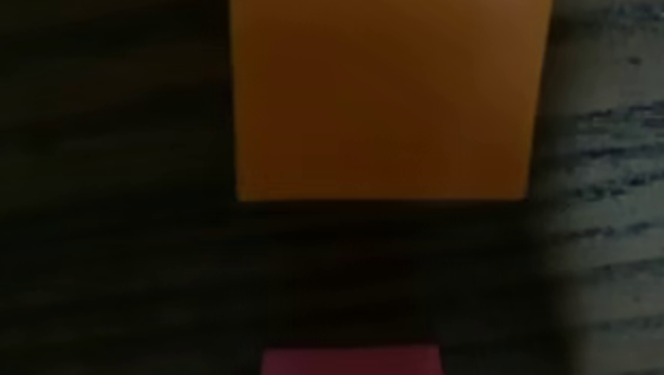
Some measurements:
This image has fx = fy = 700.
Looking through the camera, the point at (461,286) is about 9.5 cm away.
Of the point at (123,262) and the point at (517,151), the camera is closer to the point at (517,151).
The distance from the camera to the larger-looking orange cube at (388,35) is 5.8 cm.
The z-distance from the camera to the point at (652,223) is 9.3 cm.
Looking through the camera, the point at (65,221) is about 9.0 cm away.
A straight line from the larger-looking orange cube at (388,35) to the point at (652,223) would be 5.4 cm long.
The point at (99,277) is at a depth of 9.3 cm.
